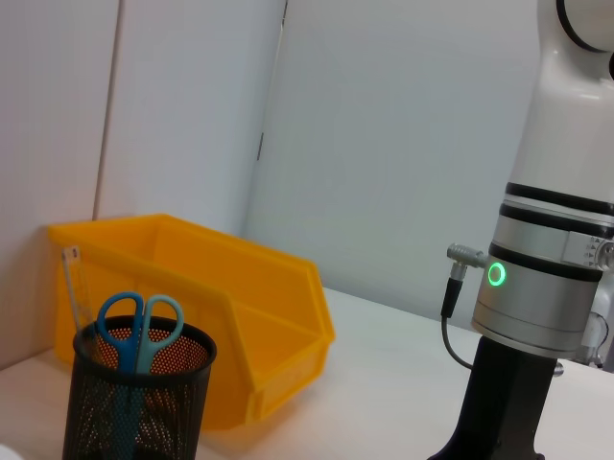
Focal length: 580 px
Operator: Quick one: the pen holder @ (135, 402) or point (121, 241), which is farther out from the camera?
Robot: Point (121, 241).
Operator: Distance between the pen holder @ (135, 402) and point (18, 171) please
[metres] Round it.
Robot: 0.23 m.
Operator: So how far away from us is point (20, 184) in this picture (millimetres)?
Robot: 456 mm.
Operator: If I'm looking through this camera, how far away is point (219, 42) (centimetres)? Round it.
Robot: 70 cm.
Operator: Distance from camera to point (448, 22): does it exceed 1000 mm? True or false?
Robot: False.
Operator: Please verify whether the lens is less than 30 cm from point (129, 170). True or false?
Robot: False.
